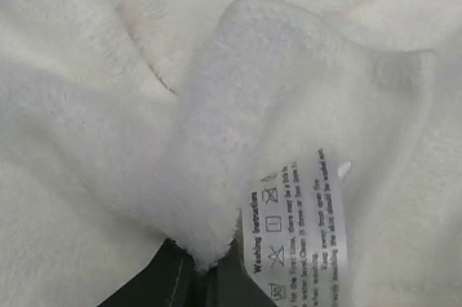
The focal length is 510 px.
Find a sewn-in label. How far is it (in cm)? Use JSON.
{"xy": [294, 241], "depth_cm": 12.7}
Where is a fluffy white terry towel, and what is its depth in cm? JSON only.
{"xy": [174, 31], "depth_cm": 17.2}
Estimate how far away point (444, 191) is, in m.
0.15
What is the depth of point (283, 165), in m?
0.14
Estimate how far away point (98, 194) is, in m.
0.15
